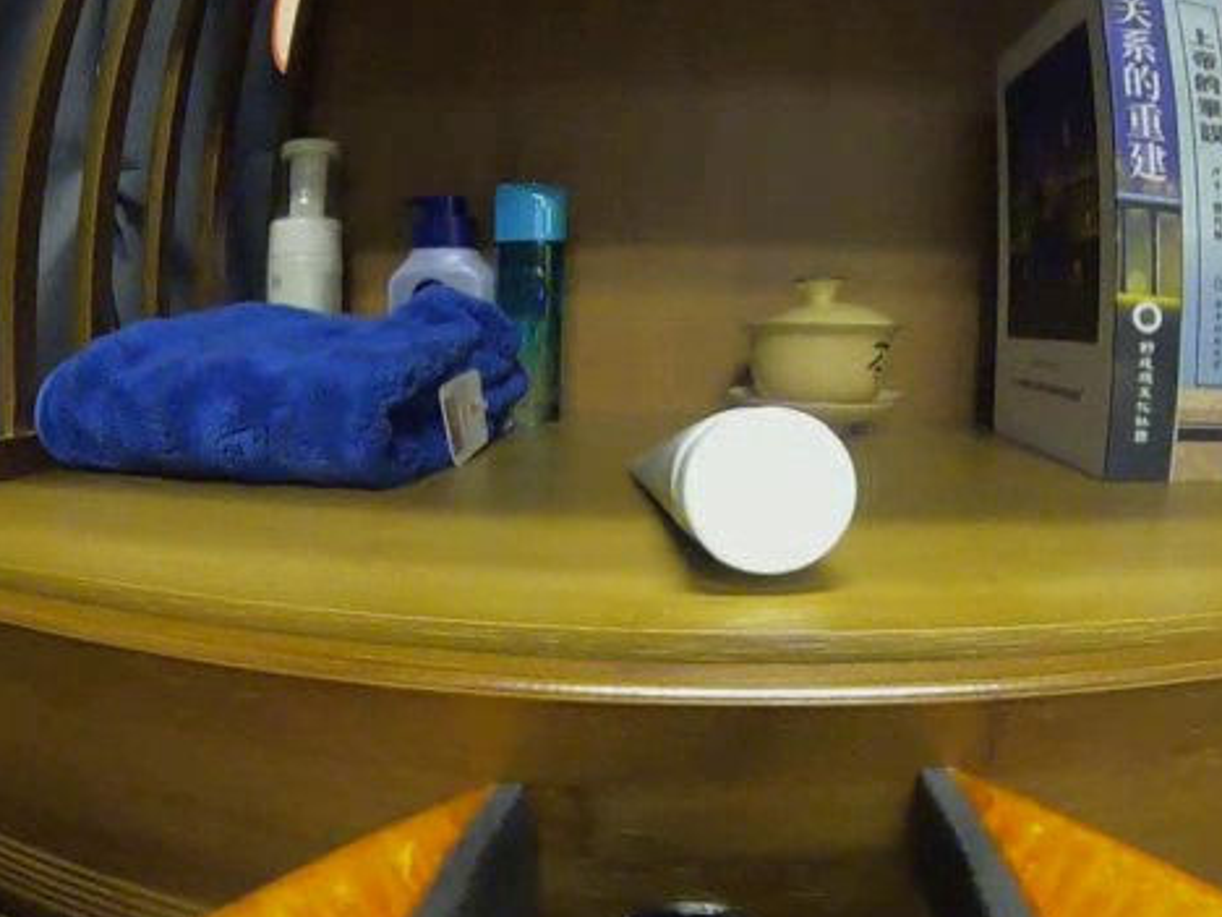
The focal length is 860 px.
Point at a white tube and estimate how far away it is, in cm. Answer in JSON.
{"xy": [753, 487], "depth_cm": 19.5}
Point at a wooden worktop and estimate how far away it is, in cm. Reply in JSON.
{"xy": [1124, 570], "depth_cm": 20.7}
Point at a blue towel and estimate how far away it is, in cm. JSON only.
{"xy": [275, 393], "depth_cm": 29.3}
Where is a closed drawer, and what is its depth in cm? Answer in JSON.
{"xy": [706, 792], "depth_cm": 15.6}
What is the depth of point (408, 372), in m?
0.33
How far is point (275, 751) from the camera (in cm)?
15.7
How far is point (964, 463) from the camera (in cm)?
38.6
